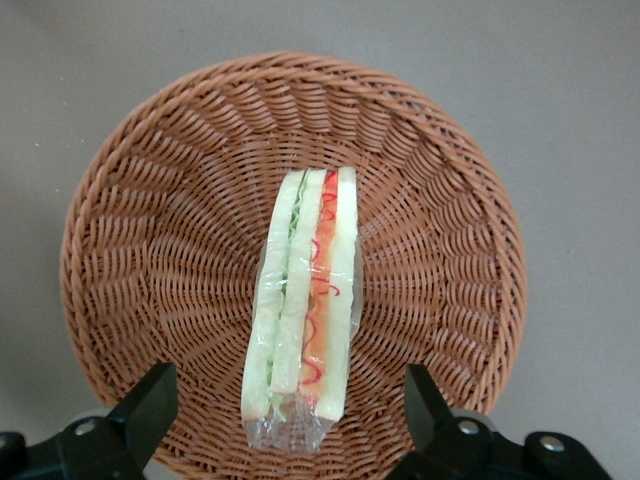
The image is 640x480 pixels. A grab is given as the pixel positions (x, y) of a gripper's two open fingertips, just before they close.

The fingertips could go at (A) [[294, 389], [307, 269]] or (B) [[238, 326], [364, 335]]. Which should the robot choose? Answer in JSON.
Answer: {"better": "B", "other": "finger_hits_object"}

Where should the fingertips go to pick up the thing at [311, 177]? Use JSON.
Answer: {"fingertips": [[240, 306], [366, 322]]}

